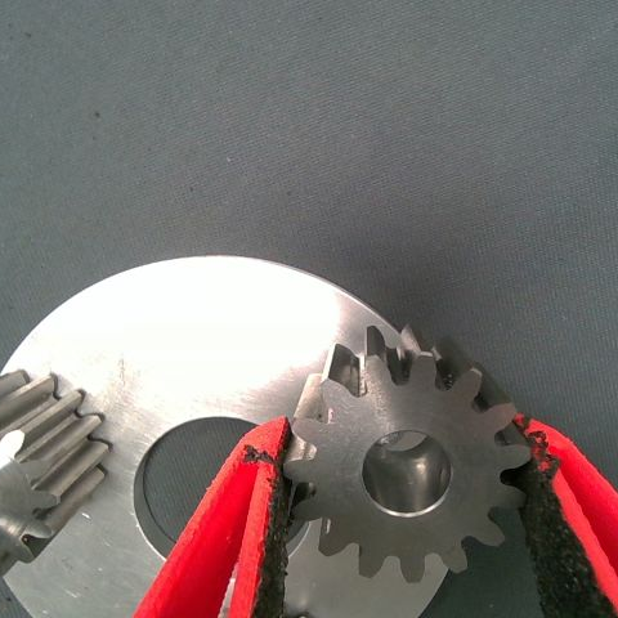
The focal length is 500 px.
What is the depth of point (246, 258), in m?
0.126
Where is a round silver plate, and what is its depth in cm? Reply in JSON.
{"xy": [177, 341], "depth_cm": 13.0}
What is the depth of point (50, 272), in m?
0.132
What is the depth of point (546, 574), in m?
0.075
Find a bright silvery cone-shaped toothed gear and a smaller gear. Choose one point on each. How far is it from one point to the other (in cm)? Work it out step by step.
Bright silvery cone-shaped toothed gear: pixel (406, 453), depth ≈ 9.2 cm
Smaller gear: pixel (19, 457), depth ≈ 10.8 cm
Difference in the image plane ≈ 8.4 cm
Depth difference = 10.8 - 9.2 = 1.6 cm
Distance = √(difference in the image plane² + depth difference²) = √(8.4² + 1.6²) = 8.6 cm
